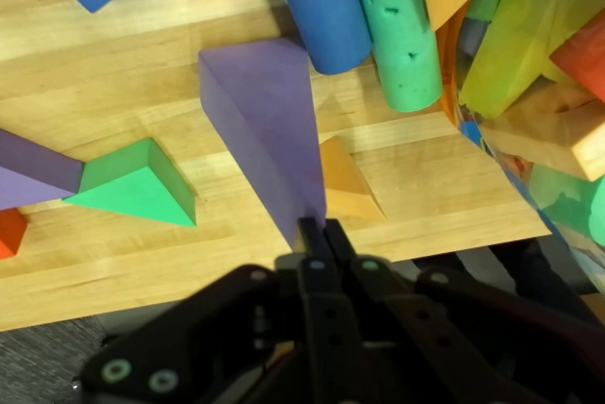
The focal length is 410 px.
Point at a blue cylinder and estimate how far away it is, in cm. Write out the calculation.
Location: (332, 36)
Endpoints: (302, 40), (365, 22)
Span in the image = √((365 − 302)² + (40 − 22)²) = 66 px
True span ≈ 3.8 cm
Distance from the camera = focal length × true span ÷ span in the image = 410 × 3.8 ÷ 66 = 23.6 cm
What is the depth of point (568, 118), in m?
0.206
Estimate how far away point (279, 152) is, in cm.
19.0
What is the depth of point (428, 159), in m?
0.365
